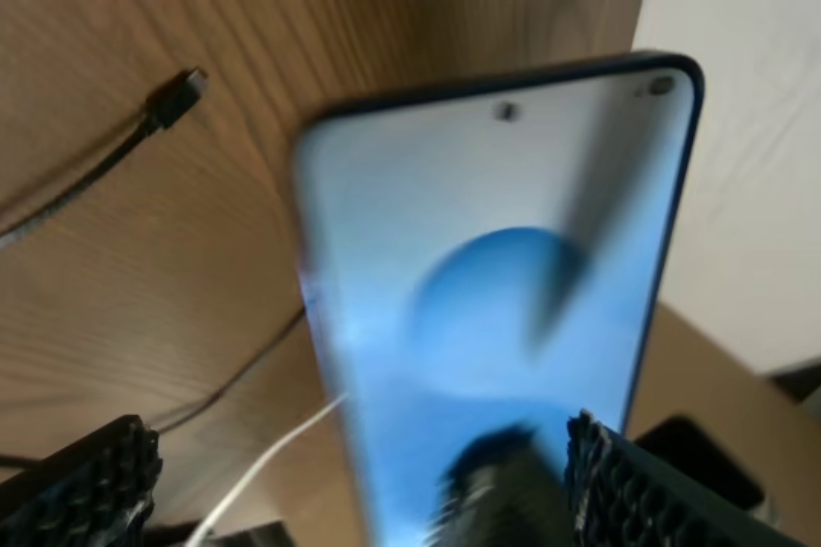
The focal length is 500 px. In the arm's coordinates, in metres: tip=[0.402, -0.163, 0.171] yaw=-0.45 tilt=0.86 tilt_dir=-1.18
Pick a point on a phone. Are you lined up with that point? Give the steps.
Phone: at (488, 187)
Going straight down, the gripper lands at: (30, 42)
Gap right in the picture ≈ 0.041 m
Gap up in the picture ≈ 0.033 m (measured parallel to the ground, though from here the point appears below the landing spot)
Picture right, in the arm's axes = (cos(yaw), sin(yaw)) = (cos(-0.45), sin(-0.45)) = (0.900, -0.435)
Picture up, in the arm's axes = (-sin(yaw), cos(yaw)) = (0.435, 0.900)
Move = gap right × picture right + gap up × picture up = 0.041 × (0.900, -0.435) + 0.033 × (0.435, 0.900) = (0.051, 0.012) m
Target = tip + move = (0.402, -0.163) + (0.051, 0.012) = (0.453, -0.151) m
Length of the move = √(0.051² + 0.012²) = 0.052 m
Lined up (within 0.02 m)? 0.052 ≥ 0.02, so no
